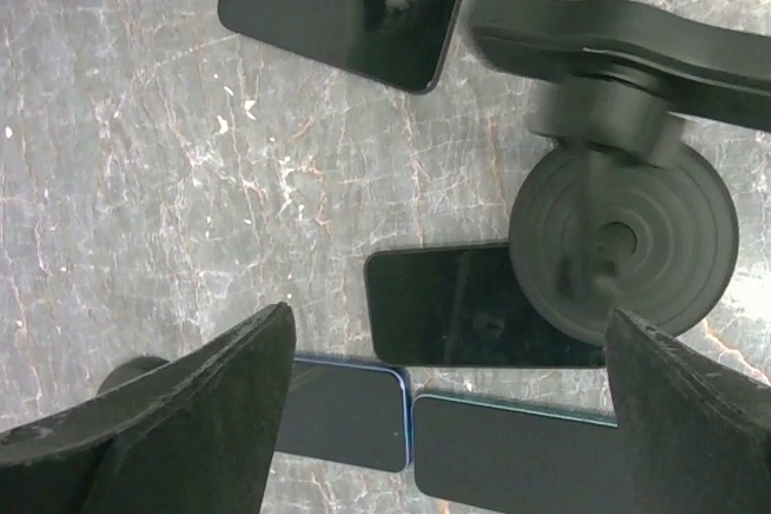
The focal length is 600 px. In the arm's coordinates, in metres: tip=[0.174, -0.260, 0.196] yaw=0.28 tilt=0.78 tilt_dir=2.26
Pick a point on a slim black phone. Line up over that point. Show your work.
Slim black phone: pixel (511, 458)
Where the gripper would land: (578, 220)
Gap right in the picture ~ -0.034 m
Gap up in the picture ~ -0.143 m
Picture right, in the arm's axes = (cos(yaw), sin(yaw)) = (cos(0.28), sin(0.28)) = (0.961, 0.276)
Picture up, in the arm's axes = (-sin(yaw), cos(yaw)) = (-0.276, 0.961)
Move = gap right * picture right + gap up * picture up = -0.034 * (0.961, 0.276) + (-0.143) * (-0.276, 0.961) = (0.007, -0.147) m
New position = tip + move = (0.174, -0.260) + (0.007, -0.147) = (0.181, -0.407) m
Distance to move = sqrt(0.007**2 + (-0.147)**2) = 0.147 m
Lined up already (within 0.02 m)? 0.147 >= 0.02, so no
